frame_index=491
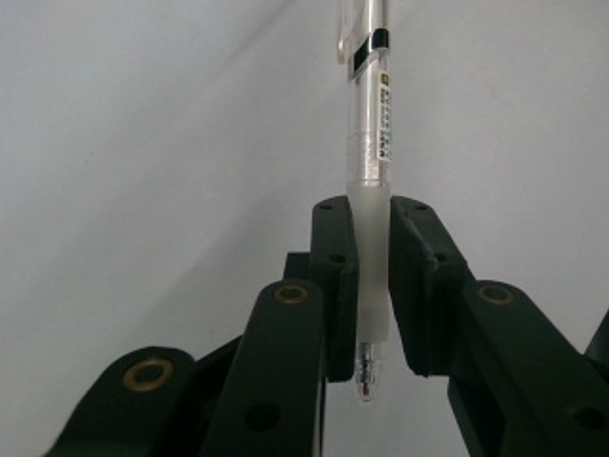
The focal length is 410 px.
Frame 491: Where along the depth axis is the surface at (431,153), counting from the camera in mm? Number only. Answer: 165
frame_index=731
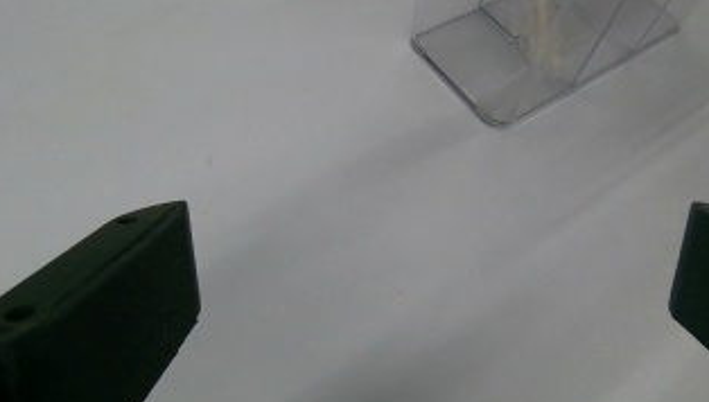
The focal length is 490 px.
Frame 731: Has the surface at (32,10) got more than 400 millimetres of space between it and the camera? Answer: No
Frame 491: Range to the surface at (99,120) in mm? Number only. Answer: 154
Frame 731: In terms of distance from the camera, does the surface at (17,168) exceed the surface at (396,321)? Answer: Yes
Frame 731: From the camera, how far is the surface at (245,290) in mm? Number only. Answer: 152
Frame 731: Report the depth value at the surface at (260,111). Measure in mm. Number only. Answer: 187
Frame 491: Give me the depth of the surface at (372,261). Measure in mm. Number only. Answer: 99
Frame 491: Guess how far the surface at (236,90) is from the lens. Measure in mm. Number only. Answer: 161
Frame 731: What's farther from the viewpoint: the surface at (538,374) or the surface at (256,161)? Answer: surface at (256,161)
